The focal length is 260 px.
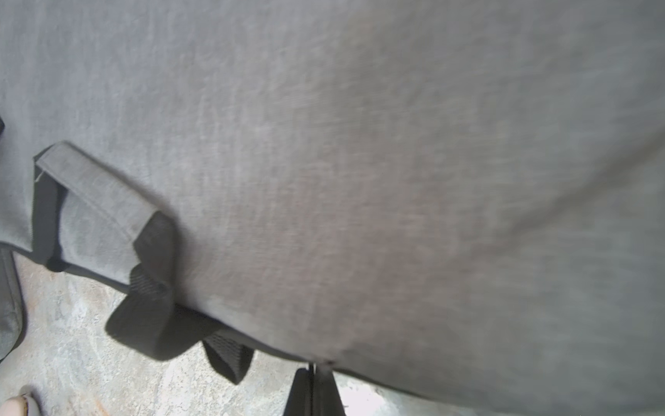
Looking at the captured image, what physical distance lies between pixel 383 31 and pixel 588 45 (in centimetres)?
5.4

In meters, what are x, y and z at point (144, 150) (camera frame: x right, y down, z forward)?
(-0.084, -0.024, 0.111)

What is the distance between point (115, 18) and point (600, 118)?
191 millimetres

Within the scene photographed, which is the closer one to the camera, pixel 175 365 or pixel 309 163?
pixel 309 163

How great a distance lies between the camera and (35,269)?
0.765 ft

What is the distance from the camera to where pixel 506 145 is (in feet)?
0.259

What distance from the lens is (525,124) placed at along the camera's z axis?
0.078 m

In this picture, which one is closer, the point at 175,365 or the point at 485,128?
the point at 485,128

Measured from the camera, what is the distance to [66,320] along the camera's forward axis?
209 millimetres

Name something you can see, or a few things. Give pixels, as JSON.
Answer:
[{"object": "black strap", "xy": [145, 320]}]

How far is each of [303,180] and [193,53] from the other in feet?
0.222

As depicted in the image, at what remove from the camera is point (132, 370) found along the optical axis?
0.175 m

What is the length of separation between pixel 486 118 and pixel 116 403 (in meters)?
0.283

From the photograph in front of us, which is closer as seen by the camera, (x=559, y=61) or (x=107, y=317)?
(x=559, y=61)

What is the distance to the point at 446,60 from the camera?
8.3 centimetres

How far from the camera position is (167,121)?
107mm

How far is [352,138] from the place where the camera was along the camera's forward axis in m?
0.088

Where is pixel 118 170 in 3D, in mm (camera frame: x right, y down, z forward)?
(-101, -16, 117)
